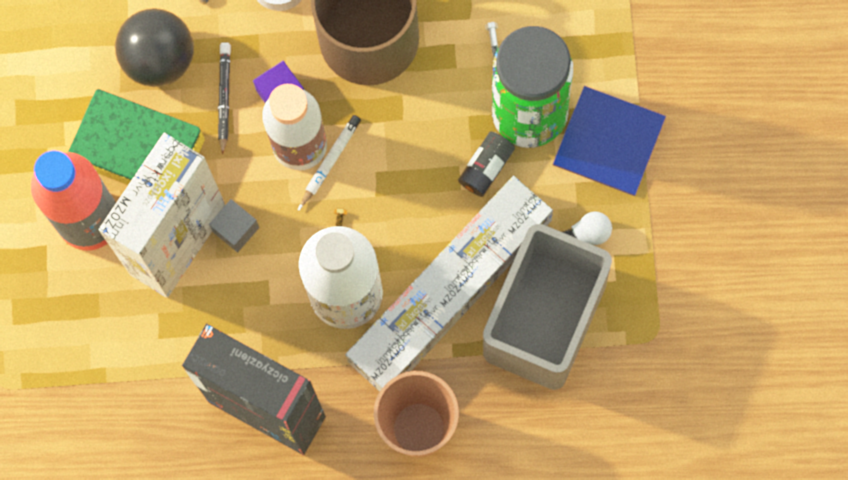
Would you say point column 394, row 441 sits under 1.3 m away from the camera?

no

What distance is the box at column 255, row 389 from the camera at?

1.73 m

Give me the depth of the jar at column 531, row 86.

1.81 m

For this image, determine the depth of the pen at column 330, row 159.

1.95 m

So how far is the box at column 255, row 389 from the pen at column 330, row 159?

0.29 m

Distance of point column 338, row 221 from the lens?

1.94 m

camera to point column 266, row 235 distance pls

1.94 m

what is distance of point column 282, row 379 to the camera

1.73 m

